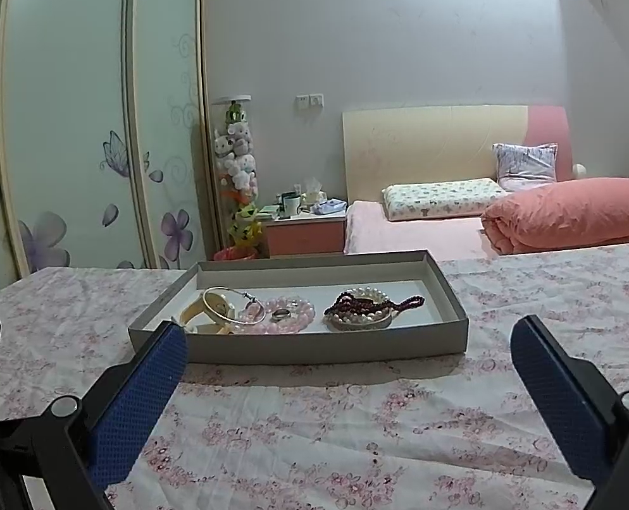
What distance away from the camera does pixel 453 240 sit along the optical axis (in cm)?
158.1

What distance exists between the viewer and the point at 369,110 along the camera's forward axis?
2249mm

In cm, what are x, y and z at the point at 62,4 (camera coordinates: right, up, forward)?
(-96.2, 86.6, 98.4)

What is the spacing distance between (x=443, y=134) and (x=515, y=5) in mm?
1064

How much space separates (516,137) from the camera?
2.10 meters

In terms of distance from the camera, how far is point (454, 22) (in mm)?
2012

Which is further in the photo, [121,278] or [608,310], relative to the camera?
[121,278]

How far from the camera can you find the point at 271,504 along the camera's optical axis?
0.20m

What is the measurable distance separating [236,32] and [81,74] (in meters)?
1.32

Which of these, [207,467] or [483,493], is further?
[207,467]

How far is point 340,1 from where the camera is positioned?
206.5cm

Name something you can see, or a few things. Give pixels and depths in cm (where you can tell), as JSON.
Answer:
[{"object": "pink bead bracelet", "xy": [288, 315]}, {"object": "gold bangle", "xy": [218, 305]}, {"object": "tray", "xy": [326, 347], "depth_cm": 33.7}]

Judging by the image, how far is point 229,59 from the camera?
2.26 m

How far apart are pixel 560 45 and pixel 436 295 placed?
2.54 metres

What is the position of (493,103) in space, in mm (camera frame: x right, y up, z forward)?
(1118, 936, 2128)

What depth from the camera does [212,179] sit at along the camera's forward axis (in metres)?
2.44

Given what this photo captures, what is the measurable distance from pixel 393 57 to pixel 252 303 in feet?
7.13
